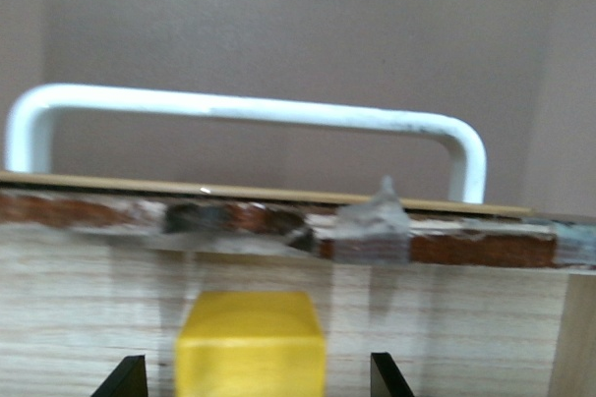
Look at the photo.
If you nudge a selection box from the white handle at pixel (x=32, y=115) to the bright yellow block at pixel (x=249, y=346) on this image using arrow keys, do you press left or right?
right
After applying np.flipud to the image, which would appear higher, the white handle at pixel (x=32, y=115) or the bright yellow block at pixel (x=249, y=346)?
the bright yellow block
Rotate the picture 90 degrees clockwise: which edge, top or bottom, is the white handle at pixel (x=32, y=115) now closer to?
top
